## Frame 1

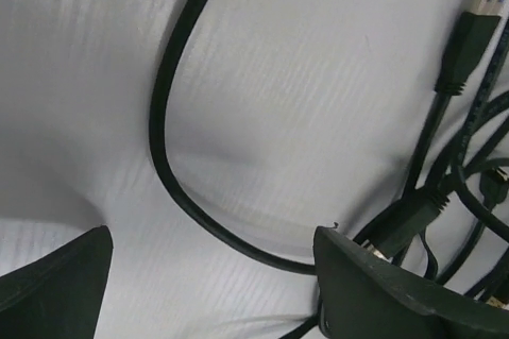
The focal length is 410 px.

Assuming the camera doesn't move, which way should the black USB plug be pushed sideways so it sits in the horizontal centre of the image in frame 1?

Left.

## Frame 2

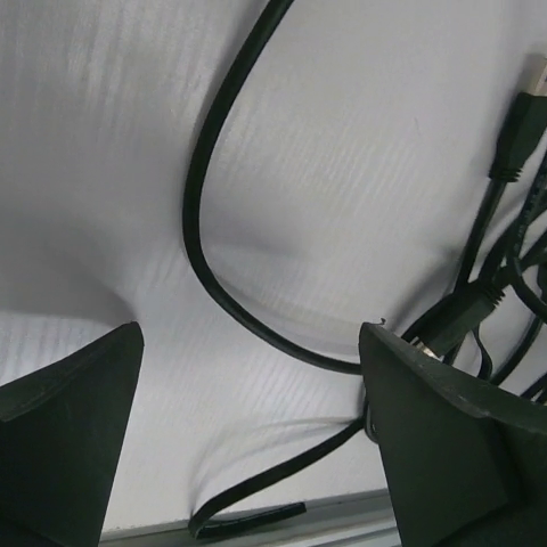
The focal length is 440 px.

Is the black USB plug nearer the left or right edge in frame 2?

Right.

